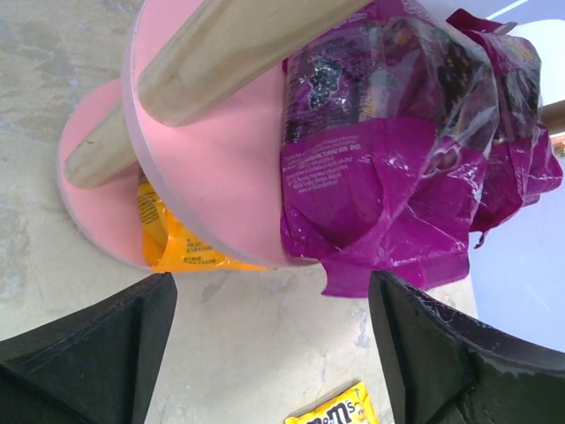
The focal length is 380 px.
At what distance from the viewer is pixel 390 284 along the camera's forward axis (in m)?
0.122

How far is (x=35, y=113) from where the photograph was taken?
0.308m

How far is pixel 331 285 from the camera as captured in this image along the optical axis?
193 mm

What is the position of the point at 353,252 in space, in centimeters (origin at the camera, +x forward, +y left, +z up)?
(17.3, -3.3, -1.8)

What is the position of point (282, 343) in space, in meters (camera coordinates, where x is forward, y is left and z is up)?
(0.430, -0.001, -0.149)

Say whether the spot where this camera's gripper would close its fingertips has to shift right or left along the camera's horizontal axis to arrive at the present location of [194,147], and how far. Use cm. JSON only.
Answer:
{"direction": "left", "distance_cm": 3.7}

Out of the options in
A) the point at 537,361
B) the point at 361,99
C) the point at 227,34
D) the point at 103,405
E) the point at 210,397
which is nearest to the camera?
the point at 537,361

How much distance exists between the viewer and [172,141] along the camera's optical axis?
17.0 centimetres

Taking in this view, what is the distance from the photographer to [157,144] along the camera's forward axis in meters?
0.166

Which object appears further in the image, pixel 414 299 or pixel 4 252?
pixel 4 252

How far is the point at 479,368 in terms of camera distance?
6.3 centimetres

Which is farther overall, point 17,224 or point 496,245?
point 496,245

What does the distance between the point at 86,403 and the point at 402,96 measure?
0.164 metres

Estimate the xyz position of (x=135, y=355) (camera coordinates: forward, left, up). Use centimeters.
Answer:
(10.9, 4.2, -4.1)

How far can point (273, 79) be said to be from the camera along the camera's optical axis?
0.212 meters

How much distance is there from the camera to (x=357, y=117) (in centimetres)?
16.9

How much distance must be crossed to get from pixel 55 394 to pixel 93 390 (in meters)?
0.015

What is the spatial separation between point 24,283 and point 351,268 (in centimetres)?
25.2

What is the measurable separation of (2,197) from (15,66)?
0.346 feet

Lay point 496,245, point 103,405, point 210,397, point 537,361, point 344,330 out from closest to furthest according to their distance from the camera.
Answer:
point 537,361 < point 103,405 < point 210,397 < point 344,330 < point 496,245

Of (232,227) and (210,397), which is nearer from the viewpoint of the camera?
(232,227)

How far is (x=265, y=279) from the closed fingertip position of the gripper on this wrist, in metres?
0.284

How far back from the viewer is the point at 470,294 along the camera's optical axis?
73.2 cm

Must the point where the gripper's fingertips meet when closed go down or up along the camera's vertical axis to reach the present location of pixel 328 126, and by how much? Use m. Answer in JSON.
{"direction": "up", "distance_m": 0.066}

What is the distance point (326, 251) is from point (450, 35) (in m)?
0.130

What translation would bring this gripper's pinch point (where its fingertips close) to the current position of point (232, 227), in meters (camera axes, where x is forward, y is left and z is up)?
(0.035, 0.020, 0.019)

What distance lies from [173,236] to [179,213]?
10.8 cm
